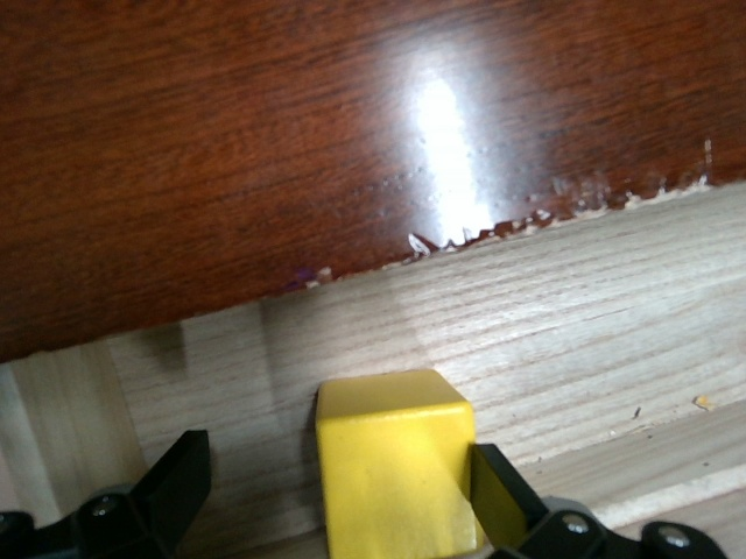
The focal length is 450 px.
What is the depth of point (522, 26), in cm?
9.9
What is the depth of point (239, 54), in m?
0.09
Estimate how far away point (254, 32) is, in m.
0.09
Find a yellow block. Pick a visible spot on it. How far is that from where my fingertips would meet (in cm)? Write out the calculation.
Where the fingertips would meet: pixel (346, 445), depth ≈ 16.4 cm
Yellow block: pixel (394, 433), depth ≈ 14.3 cm
Ahead = object depth - fingertip depth = 14.3 - 16.4 = -2.1 cm
Right of the fingertips ≈ 1.7 cm
Down from the fingertips ≈ -1.1 cm
Total distance = √(ahead² + right² + down²) = √((-2.1)² + 1.7² + (-1.1)²) = 2.9 cm
